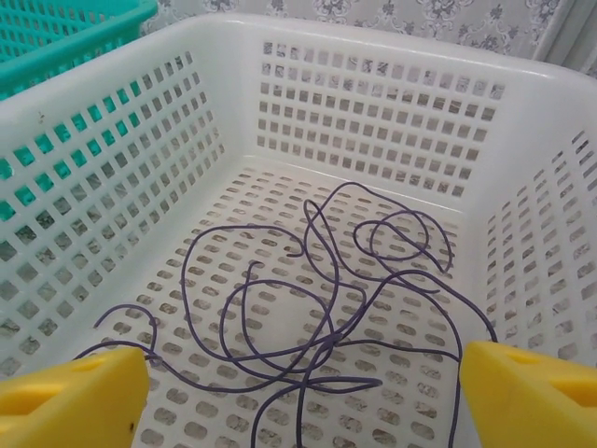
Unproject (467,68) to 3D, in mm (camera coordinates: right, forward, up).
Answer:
(103, 222, 96)

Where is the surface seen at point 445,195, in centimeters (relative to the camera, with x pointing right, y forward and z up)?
(10.6, 26.6, 2.1)

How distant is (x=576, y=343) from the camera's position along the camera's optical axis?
0.150 m

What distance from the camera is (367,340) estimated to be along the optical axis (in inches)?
7.51

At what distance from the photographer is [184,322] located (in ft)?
0.644

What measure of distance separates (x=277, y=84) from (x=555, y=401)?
0.874ft

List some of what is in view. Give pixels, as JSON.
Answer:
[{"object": "dark purple cable", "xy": [322, 336]}]

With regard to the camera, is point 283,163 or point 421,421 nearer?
point 421,421

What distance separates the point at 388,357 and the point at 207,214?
0.151 m

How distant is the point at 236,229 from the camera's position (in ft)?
0.810

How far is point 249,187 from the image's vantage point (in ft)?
0.916

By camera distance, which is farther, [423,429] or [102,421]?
[423,429]

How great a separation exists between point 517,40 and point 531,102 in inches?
9.72

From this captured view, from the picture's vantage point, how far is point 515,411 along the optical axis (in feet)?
0.239

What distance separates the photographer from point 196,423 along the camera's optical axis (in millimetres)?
162

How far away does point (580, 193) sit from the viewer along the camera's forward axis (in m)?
0.171

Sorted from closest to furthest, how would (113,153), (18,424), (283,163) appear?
(18,424)
(113,153)
(283,163)

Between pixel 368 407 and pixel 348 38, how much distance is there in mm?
223
